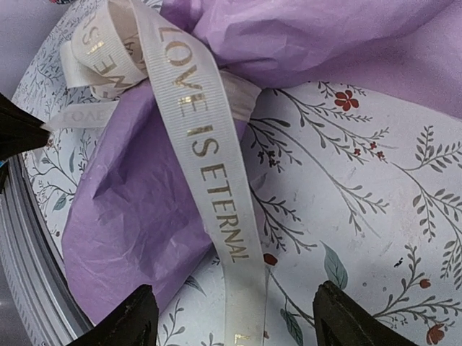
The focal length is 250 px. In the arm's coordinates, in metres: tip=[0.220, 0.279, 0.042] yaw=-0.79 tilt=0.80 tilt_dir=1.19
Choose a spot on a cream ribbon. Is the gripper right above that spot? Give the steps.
Cream ribbon: at (124, 42)
Spot straight below the gripper: (258, 283)
Gap right in the picture ≈ -0.025 m
Gap up in the picture ≈ 0.100 m
Picture right, in the arm's axes = (cos(yaw), sin(yaw)) = (cos(-0.79), sin(-0.79)) = (0.704, -0.710)
Picture up, in the arm's axes = (-sin(yaw), cos(yaw)) = (0.710, 0.704)
Move = gap right × picture right + gap up × picture up = -0.025 × (0.704, -0.710) + 0.100 × (0.710, 0.704) = (0.053, 0.088) m
Goal = tip + move = (0.220, 0.279) + (0.053, 0.088) = (0.273, 0.367) m
Distance to move = √(0.053² + 0.088²) = 0.103 m
Lined up (within 0.02 m)? 0.103 ≥ 0.02, so no
